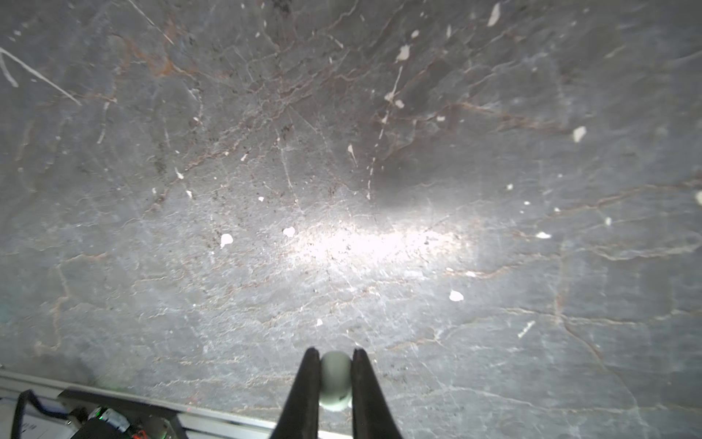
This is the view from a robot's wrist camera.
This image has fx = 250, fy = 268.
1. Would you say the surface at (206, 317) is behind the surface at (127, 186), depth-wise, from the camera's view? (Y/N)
Y
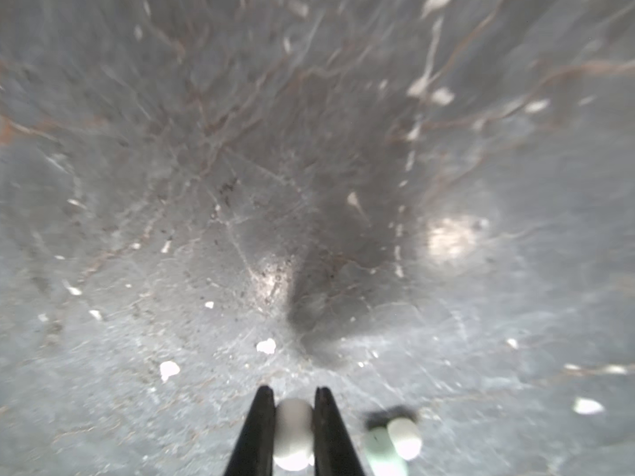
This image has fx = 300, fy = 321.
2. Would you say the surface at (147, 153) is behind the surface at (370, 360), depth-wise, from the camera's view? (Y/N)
N
